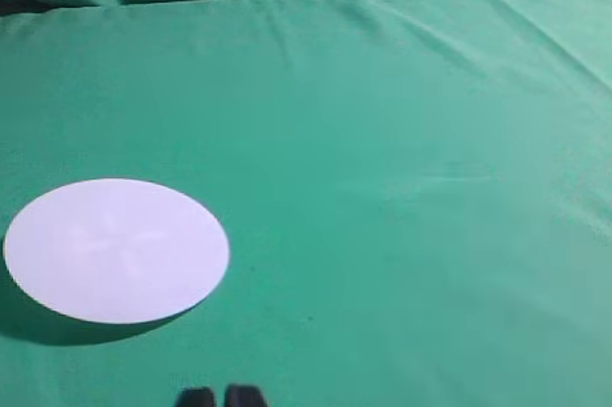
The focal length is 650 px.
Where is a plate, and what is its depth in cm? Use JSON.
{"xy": [115, 251], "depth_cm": 34.5}
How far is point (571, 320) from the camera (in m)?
0.305
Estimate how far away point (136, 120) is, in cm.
47.2
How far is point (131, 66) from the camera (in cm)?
54.6
